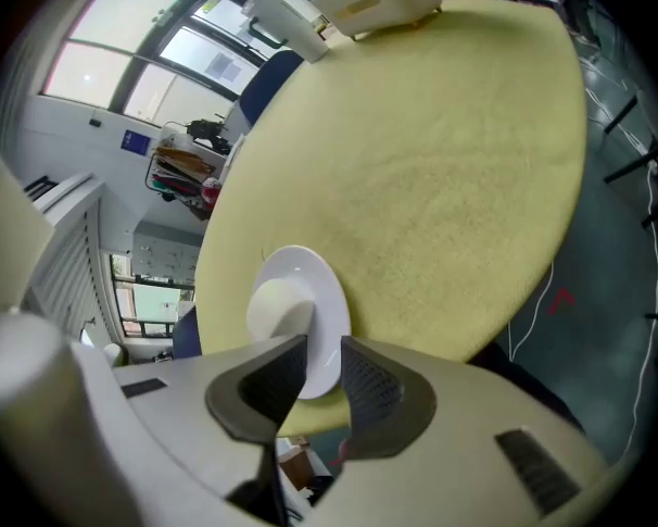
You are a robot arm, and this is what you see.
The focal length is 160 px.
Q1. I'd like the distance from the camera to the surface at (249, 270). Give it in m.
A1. 0.246 m

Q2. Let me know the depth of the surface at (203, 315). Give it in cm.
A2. 42.7 cm

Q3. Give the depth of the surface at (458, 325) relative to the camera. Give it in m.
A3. 0.079 m

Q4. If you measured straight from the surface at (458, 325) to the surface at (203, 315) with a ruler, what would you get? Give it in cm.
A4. 59.7 cm

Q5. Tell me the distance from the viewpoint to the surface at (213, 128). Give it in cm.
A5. 155.0 cm

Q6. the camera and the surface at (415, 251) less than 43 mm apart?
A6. no

